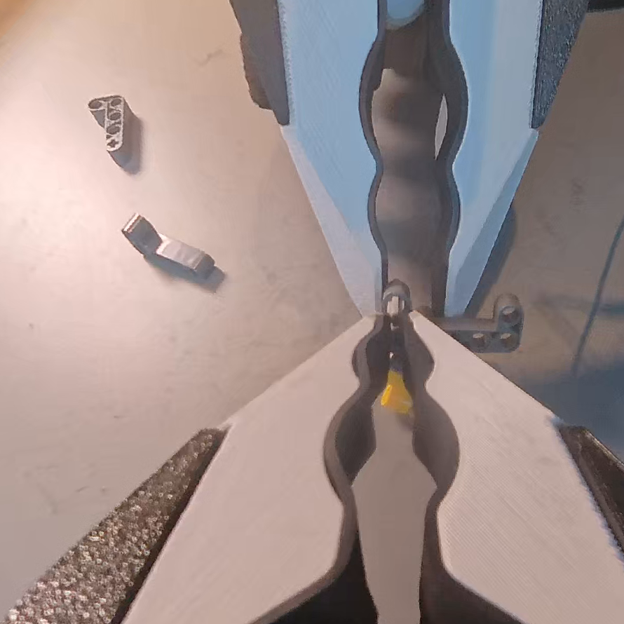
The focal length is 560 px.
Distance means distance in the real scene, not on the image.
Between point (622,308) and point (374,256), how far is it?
9.0 centimetres

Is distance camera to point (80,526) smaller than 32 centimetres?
yes

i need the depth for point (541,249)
19.5 centimetres

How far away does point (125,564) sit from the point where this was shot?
7.4 centimetres

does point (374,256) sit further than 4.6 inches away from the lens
yes

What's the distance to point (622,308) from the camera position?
17.7 centimetres

